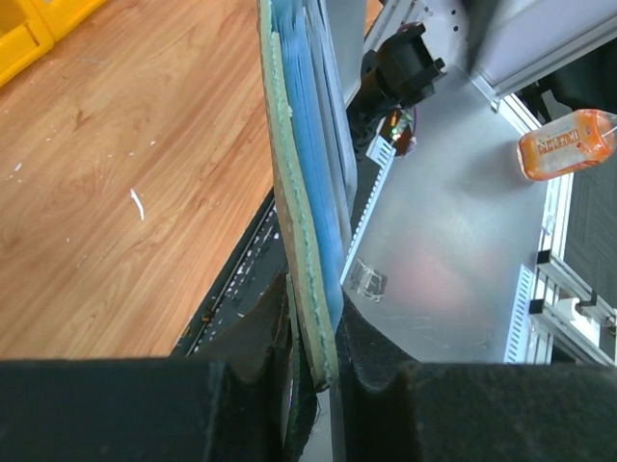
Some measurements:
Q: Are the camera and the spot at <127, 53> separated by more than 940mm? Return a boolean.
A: false
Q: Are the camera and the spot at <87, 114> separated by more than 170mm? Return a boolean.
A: true
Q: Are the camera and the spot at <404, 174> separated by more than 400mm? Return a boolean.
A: true
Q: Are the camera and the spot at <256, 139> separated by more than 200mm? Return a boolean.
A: true
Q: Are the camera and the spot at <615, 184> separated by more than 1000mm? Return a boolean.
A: true
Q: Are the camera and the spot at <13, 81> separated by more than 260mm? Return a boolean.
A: true
